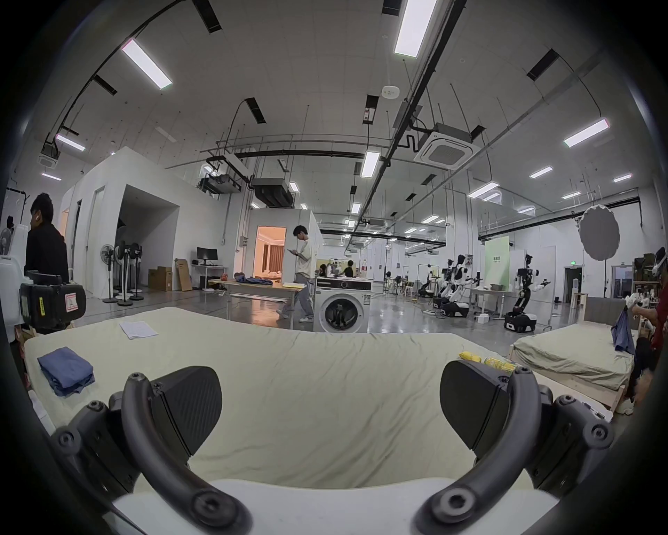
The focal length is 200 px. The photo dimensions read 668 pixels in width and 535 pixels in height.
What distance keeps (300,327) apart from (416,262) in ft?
22.315

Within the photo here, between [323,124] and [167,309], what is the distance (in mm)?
6256

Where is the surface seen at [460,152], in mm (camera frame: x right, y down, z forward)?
(2377, -2178, 2837)

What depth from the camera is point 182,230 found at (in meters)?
4.494

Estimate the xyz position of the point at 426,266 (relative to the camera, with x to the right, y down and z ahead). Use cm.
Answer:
(395.4, -4.3, 793.8)

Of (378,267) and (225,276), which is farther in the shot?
(378,267)

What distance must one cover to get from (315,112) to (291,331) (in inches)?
233.92

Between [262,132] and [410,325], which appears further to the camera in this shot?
[262,132]

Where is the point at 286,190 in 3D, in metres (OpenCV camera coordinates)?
(-1.585, -2.554, 6.049)

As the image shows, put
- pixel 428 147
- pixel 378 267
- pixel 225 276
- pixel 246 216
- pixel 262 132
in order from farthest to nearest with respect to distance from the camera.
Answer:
pixel 378 267 > pixel 246 216 > pixel 262 132 > pixel 428 147 > pixel 225 276

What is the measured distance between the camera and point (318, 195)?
9.147 meters

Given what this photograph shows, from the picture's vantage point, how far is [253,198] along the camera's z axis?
694.3 cm

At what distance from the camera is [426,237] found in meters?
8.638

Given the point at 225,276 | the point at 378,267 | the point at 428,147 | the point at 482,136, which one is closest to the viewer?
the point at 225,276

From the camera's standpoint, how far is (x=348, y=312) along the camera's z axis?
2201 mm

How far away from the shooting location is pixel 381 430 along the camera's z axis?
354 mm

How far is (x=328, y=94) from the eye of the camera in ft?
12.540

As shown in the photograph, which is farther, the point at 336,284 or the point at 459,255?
the point at 459,255

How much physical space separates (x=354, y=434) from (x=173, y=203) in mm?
6117

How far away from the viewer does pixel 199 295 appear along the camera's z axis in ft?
14.512

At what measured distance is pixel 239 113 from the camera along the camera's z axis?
168.61 inches

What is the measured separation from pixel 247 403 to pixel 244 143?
7.857m

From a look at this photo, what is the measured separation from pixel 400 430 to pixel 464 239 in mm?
7690
